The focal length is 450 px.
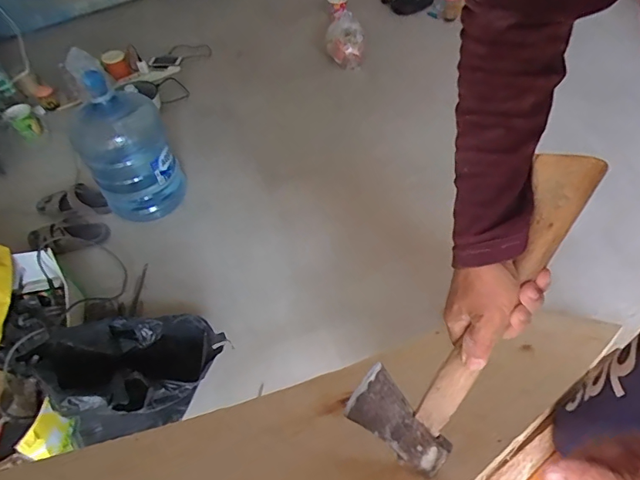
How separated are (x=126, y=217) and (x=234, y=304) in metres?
0.413

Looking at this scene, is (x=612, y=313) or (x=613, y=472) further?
(x=612, y=313)

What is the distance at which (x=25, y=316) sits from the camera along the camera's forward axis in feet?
3.554

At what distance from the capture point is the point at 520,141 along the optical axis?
39.2cm

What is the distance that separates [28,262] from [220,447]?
34.95 inches

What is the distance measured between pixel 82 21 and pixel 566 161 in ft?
6.723

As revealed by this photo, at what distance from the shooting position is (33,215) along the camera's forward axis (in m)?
1.394

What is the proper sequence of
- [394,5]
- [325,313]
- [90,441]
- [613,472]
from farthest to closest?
[394,5]
[325,313]
[90,441]
[613,472]

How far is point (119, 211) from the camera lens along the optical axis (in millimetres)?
1328

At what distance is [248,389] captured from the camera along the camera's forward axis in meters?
1.081

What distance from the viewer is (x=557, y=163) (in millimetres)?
383

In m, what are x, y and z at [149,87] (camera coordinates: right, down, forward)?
(-0.628, -0.560, 1.649)

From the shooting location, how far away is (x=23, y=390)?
3.381 ft

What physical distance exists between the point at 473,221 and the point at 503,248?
33 mm

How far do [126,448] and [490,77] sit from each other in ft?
1.586

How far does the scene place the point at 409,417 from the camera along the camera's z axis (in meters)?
0.446

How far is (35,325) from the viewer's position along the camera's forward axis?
1063 mm

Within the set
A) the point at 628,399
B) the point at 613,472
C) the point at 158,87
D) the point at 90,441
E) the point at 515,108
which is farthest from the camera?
the point at 158,87

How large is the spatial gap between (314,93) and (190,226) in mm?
738

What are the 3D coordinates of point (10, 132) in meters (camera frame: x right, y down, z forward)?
(-1.006, -0.349, 1.457)

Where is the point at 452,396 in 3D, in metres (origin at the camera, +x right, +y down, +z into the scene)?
(0.126, 0.148, 0.426)

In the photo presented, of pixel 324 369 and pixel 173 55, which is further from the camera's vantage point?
pixel 173 55

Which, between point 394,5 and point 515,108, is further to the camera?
point 394,5
